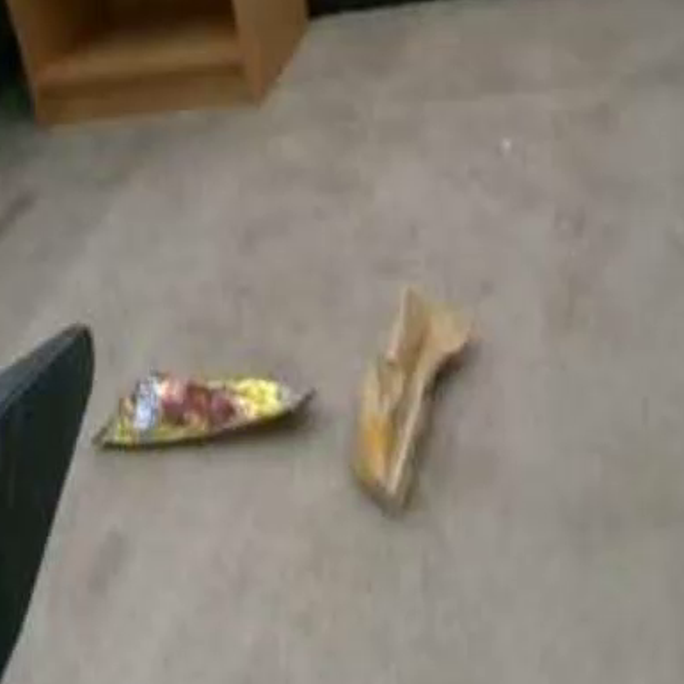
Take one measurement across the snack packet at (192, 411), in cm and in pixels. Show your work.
Physical size ≈ 17.6 cm
Edges: (116, 411), (297, 411)
Size in the image = 297 − 116 = 181 px
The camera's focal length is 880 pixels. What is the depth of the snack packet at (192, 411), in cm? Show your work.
Depth = focal length × physical size ÷ size in the image = 880 × 17.6 ÷ 181 = 85.6 cm
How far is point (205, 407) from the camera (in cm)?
80.9
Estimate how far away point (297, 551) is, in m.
0.678
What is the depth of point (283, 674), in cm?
59.7
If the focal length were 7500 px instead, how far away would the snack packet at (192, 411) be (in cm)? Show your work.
Depth = focal length × physical size ÷ size in the image = 7500 × 17.6 ÷ 181 = 729.3 cm
